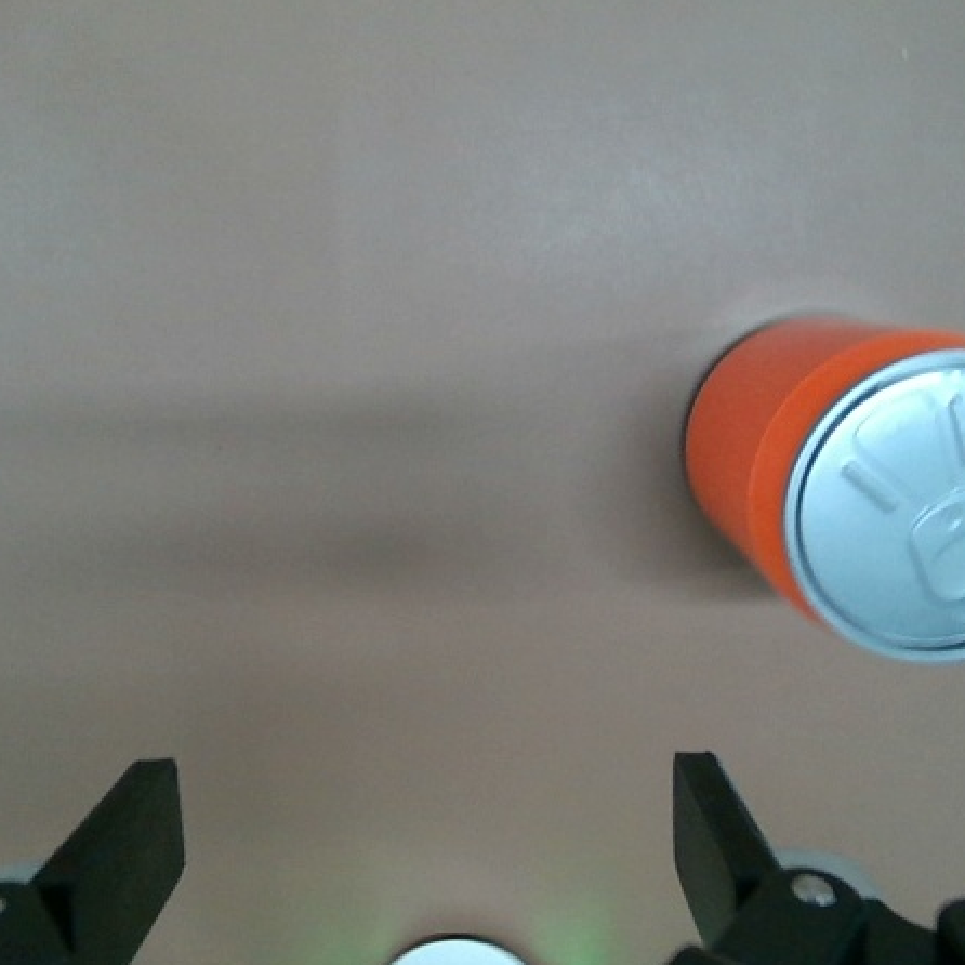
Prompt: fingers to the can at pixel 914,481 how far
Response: Roughly 0.36 m

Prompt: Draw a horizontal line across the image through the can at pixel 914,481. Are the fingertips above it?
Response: No

